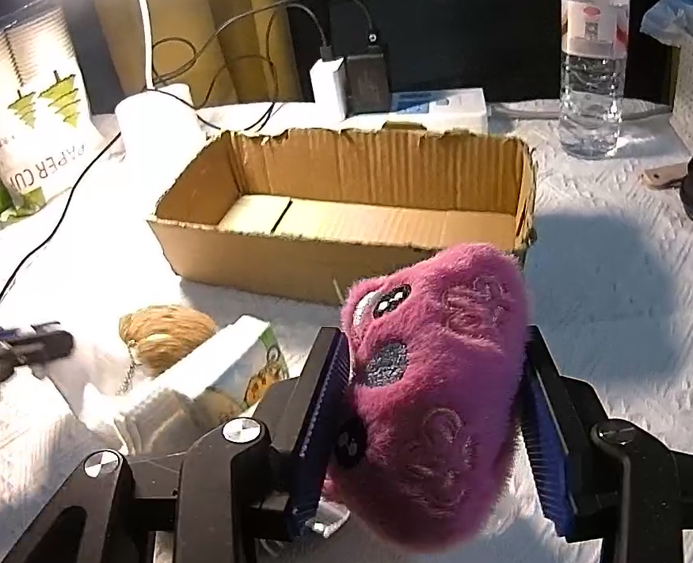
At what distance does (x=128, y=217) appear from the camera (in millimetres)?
454

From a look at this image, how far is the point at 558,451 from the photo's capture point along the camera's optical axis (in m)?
0.074

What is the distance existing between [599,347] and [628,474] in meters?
0.232

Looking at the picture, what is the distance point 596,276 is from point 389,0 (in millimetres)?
708

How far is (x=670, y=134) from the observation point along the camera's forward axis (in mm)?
414

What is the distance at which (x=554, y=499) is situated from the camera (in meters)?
0.072

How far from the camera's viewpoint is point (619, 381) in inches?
9.66

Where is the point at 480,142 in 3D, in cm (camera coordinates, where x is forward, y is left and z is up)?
(33.8, -9.7, 10.1)

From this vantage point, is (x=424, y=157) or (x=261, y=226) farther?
(x=261, y=226)

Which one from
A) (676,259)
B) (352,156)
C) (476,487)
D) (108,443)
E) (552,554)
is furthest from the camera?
(352,156)

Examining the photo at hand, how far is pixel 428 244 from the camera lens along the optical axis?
35.7 centimetres

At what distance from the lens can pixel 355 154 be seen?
0.379 m

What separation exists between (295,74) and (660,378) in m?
0.676

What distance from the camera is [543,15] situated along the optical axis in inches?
31.05

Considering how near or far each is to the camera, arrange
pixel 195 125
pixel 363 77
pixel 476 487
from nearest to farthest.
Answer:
pixel 476 487
pixel 363 77
pixel 195 125

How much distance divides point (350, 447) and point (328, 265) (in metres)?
0.198

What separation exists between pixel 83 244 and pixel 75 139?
5.48 inches

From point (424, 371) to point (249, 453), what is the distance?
0.038 meters

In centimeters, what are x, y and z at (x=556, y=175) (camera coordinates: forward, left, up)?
(39.7, -18.5, 9.2)

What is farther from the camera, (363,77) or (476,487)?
(363,77)

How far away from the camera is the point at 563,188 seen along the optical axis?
380 millimetres

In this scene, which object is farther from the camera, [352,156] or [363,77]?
[363,77]

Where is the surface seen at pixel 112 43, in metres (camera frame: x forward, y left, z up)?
(0.596, 0.359, 0.327)
